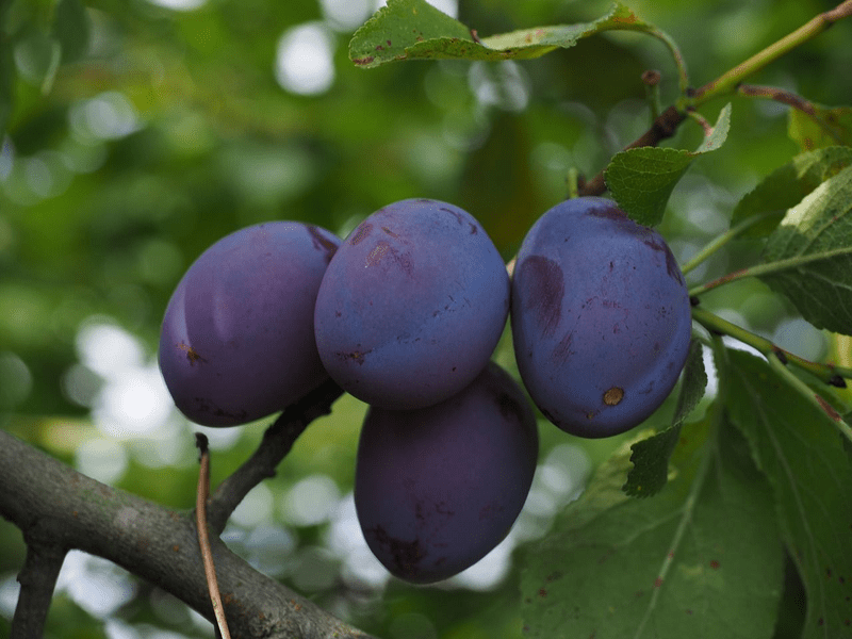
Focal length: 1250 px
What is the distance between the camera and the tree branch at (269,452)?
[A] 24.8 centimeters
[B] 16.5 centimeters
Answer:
[A]
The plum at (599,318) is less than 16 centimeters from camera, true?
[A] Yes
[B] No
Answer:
[B]
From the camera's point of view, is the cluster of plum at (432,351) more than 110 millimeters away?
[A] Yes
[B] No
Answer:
[A]
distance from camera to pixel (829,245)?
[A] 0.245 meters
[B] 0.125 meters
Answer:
[A]
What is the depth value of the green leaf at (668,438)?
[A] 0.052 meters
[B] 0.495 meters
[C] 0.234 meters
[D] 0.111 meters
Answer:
[C]
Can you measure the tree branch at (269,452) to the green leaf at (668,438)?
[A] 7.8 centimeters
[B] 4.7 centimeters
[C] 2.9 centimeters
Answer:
[A]
